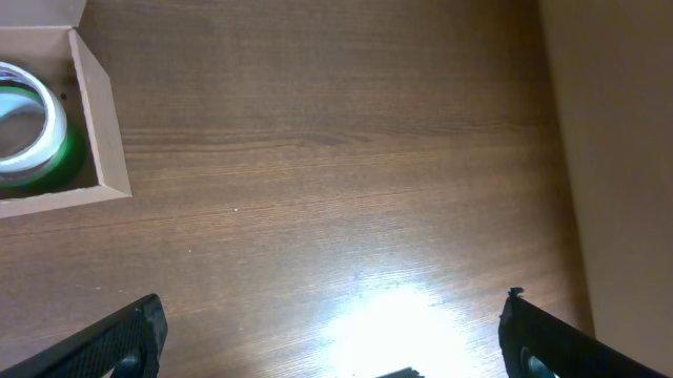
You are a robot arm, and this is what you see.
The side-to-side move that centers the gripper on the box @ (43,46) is 25.7 cm left.
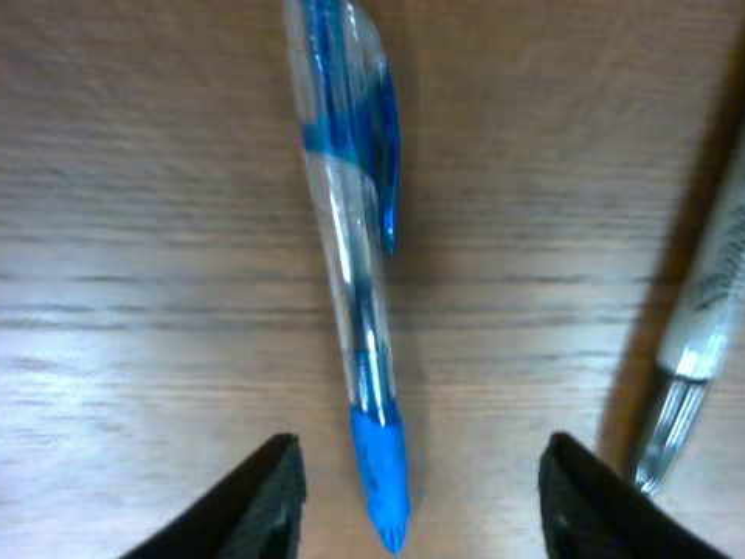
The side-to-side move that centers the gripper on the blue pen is 1.3 cm left.
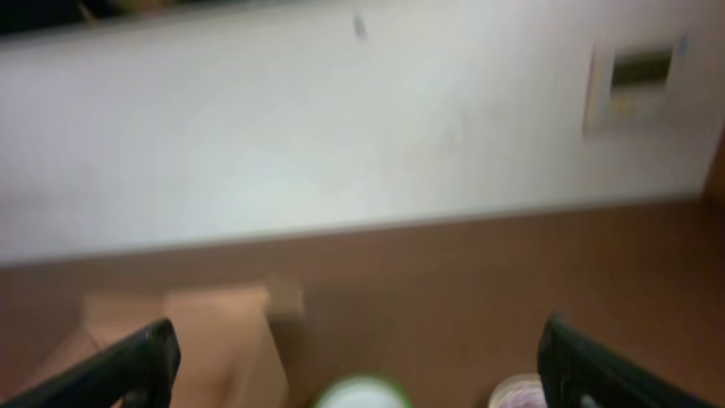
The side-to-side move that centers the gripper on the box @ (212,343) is 15.2 cm left.
